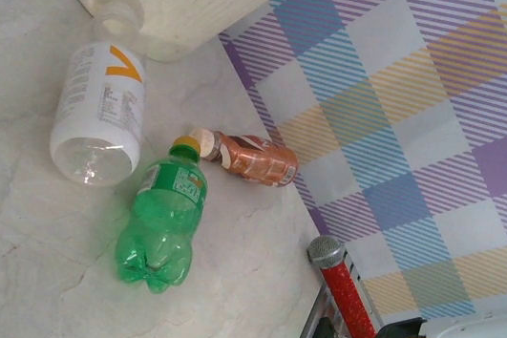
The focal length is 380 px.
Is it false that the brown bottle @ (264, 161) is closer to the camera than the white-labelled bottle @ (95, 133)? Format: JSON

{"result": "yes"}

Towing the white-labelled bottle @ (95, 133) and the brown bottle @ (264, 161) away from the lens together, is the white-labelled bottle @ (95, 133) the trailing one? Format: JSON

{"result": "yes"}

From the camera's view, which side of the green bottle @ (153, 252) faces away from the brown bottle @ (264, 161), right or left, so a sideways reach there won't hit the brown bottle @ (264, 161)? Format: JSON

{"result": "left"}

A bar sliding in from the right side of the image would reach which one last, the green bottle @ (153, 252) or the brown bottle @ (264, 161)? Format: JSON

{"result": "the green bottle"}

